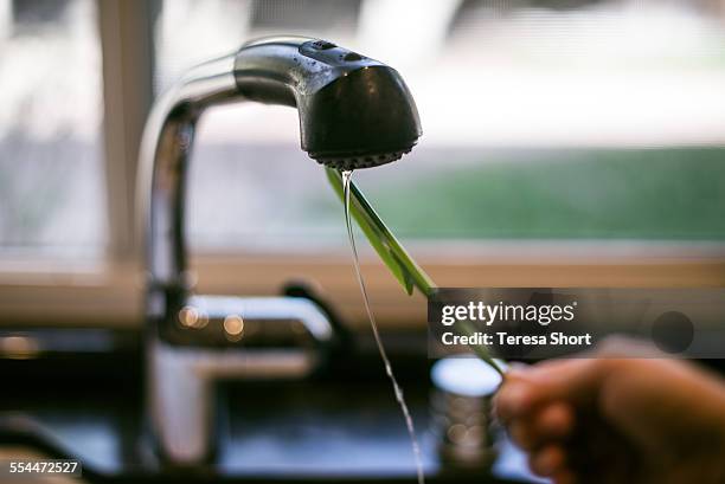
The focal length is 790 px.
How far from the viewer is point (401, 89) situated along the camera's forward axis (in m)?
0.38

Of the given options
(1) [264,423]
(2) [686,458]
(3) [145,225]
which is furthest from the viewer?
(1) [264,423]

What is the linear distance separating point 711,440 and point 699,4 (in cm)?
48

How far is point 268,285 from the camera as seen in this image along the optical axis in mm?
903

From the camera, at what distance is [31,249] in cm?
94

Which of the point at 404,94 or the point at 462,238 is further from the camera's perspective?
the point at 462,238

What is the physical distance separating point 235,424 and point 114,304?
228 millimetres

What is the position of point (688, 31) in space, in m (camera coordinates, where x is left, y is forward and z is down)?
(-0.33, 0.80, -0.21)

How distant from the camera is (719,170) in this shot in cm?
71

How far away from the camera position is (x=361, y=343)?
2.83 ft

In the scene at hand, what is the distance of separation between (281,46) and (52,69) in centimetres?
58

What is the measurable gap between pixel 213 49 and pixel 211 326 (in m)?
0.37

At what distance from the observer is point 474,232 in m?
0.91

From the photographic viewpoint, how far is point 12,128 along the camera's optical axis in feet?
3.01

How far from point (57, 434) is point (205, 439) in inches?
6.8

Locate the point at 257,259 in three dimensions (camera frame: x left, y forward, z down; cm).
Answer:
(12, 92, 2)

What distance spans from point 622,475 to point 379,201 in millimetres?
394

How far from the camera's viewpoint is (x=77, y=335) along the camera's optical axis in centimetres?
89

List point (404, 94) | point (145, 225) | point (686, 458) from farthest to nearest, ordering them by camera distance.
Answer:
point (145, 225) > point (686, 458) > point (404, 94)

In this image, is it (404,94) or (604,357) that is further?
(604,357)

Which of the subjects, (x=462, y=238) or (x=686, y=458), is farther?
(x=462, y=238)

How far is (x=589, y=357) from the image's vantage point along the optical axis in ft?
1.69

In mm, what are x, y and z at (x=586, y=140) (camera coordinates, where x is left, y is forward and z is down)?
(-248, 869, -112)
